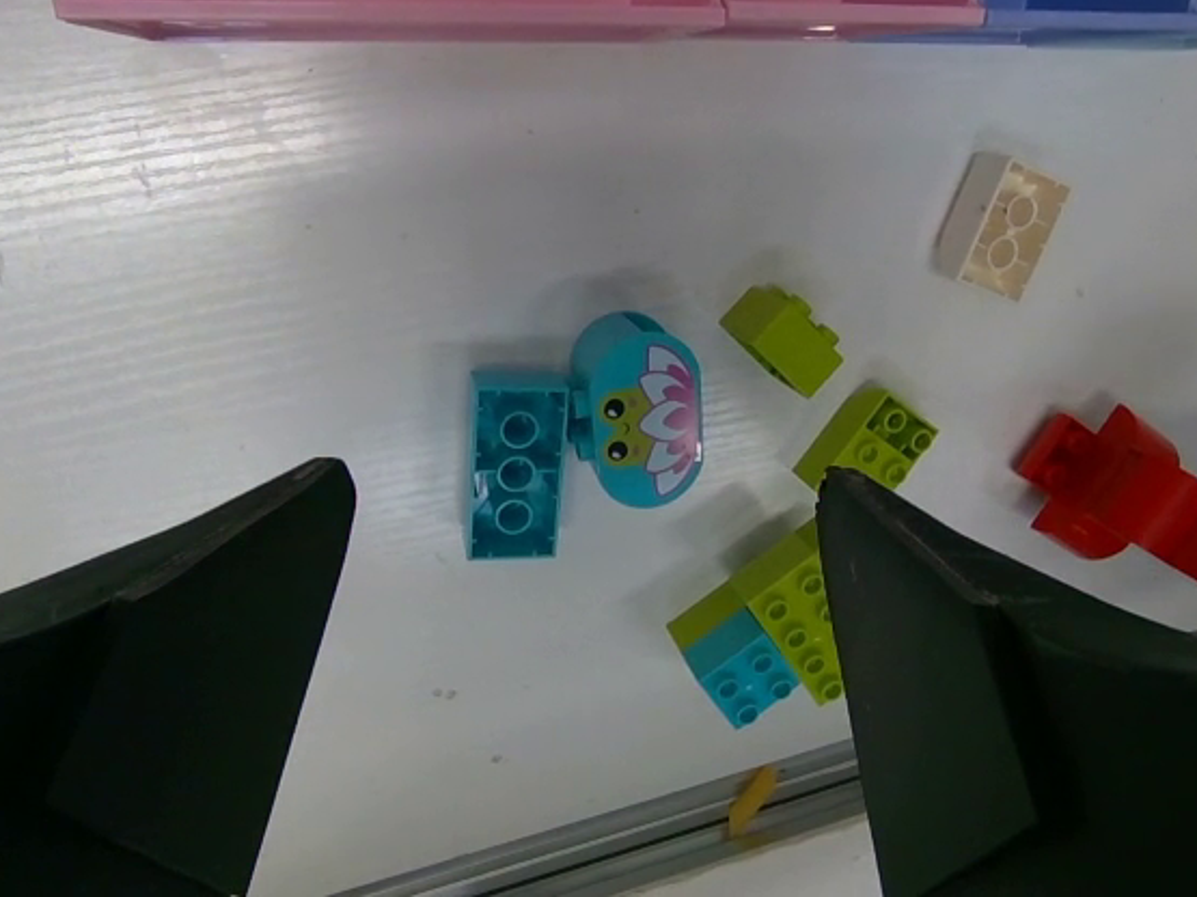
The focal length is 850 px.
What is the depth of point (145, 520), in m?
0.283
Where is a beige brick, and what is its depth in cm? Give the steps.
Position in the image: (1003, 225)
Opposite edges: (974, 282), (1025, 166)
Apparent size = √((1025 − 974)² + (282 − 166)²) = 127 px
True size ≈ 4.5 cm
Distance = focal length × true size ÷ apparent size = 850 × 4.5 ÷ 127 = 30.1 cm
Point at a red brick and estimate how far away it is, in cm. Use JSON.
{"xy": [1148, 505], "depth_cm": 30.7}
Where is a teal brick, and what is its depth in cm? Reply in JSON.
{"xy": [516, 466], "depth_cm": 29.4}
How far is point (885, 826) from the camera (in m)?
0.110
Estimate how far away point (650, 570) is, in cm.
33.9
